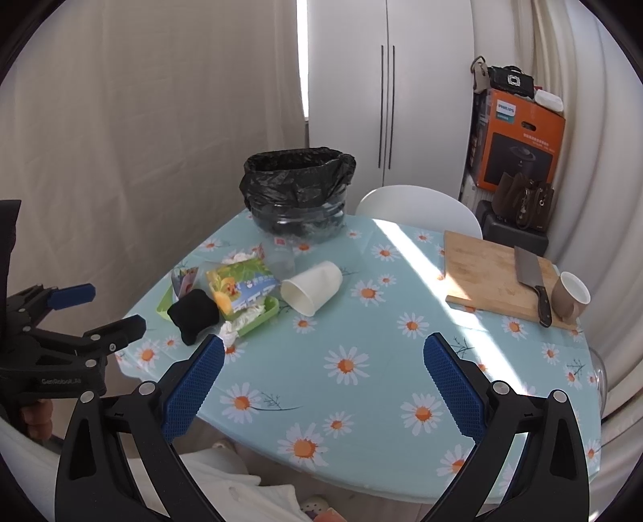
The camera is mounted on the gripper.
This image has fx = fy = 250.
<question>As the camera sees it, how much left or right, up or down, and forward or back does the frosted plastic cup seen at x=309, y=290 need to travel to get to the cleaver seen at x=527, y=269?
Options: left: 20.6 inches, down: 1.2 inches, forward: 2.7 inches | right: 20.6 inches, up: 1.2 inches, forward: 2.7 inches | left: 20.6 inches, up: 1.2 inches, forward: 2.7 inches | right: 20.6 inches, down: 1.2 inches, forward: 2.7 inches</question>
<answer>right: 20.6 inches, up: 1.2 inches, forward: 2.7 inches</answer>
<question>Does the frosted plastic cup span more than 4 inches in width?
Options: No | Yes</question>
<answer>No</answer>
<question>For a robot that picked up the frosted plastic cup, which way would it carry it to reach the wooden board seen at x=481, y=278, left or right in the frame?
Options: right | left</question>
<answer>right</answer>
